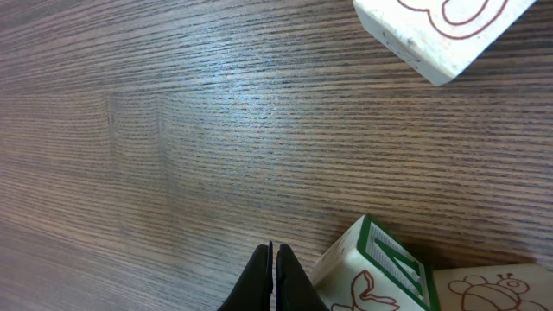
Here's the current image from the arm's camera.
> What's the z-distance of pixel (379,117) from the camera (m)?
0.097 m
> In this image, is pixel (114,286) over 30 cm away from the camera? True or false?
false
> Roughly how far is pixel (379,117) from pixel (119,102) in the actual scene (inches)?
5.1 in
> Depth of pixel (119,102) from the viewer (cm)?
14.7 cm
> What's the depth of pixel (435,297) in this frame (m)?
0.082 m
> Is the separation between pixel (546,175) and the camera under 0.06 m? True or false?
false
